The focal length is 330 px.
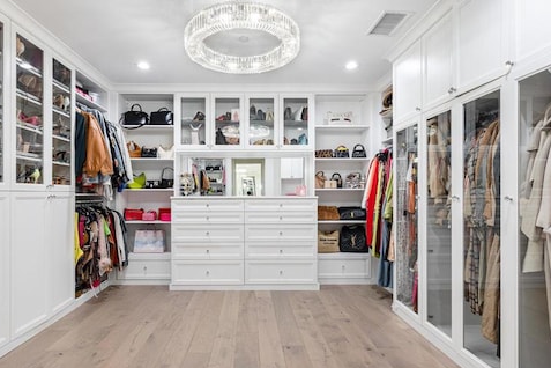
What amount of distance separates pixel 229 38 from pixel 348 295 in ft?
9.30

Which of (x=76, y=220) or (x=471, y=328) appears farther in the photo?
(x=76, y=220)

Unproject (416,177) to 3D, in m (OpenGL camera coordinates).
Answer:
(1.17, 0.05, -2.82)

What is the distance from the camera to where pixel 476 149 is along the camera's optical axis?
210 cm

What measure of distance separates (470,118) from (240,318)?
233 cm

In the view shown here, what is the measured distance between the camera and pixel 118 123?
4.00 metres

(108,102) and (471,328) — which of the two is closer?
(471,328)

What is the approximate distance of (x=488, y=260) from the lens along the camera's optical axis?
199cm

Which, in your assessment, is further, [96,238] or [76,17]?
[96,238]

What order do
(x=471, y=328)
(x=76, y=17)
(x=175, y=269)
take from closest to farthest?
1. (x=471, y=328)
2. (x=76, y=17)
3. (x=175, y=269)

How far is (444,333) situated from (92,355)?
2429mm

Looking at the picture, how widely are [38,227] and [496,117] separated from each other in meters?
3.25

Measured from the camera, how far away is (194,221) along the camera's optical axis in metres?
3.74

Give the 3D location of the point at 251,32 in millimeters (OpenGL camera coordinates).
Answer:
(-206, 1231, -2714)

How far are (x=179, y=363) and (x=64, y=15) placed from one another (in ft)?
8.73

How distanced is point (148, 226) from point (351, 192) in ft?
8.88

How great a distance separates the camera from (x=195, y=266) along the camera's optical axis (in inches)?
147

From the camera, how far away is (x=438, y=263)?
2449 mm

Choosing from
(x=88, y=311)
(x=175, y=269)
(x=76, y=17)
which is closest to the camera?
(x=76, y=17)

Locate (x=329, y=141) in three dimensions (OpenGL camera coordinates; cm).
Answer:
(72, 56, -448)

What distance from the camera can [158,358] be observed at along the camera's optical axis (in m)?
2.14

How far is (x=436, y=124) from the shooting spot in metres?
2.50

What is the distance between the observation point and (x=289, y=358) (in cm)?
219
